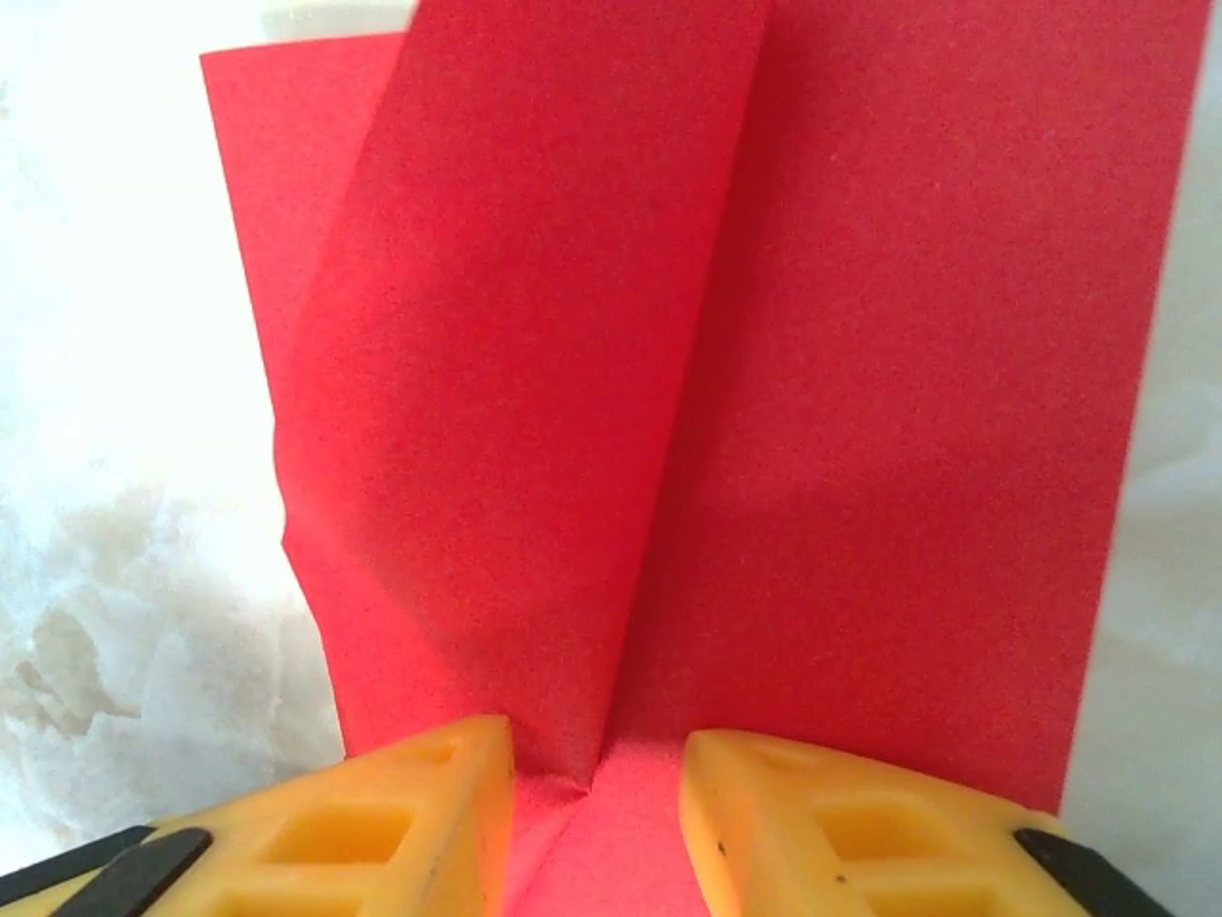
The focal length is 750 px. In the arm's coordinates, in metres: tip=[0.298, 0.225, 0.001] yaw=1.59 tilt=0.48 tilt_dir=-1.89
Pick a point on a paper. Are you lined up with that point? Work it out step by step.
Paper: at (802, 383)
Where the gripper would land: (616, 750)
Offset right in the picture ≈ 0.019 m
Offset up in the picture ≈ 0.049 m
Picture right, in the arm's axes = (cos(yaw), sin(yaw)) = (cos(1.59), sin(1.59)) = (-0.019, 1.000)
Picture up, in the arm's axes = (-sin(yaw), cos(yaw)) = (-1.000, -0.019)
Move = offset right × picture right + offset up × picture up = 0.019 × (-0.019, 1.000) + 0.049 × (-1.000, -0.019) = (-0.049, 0.018) m
Goal = tip + move = (0.298, 0.225) + (-0.049, 0.018) = (0.249, 0.243) m
Length of the move = √((-0.049)² + 0.018²) = 0.052 m
Lined up (within 0.02 m)? 0.052 ≥ 0.02, so no
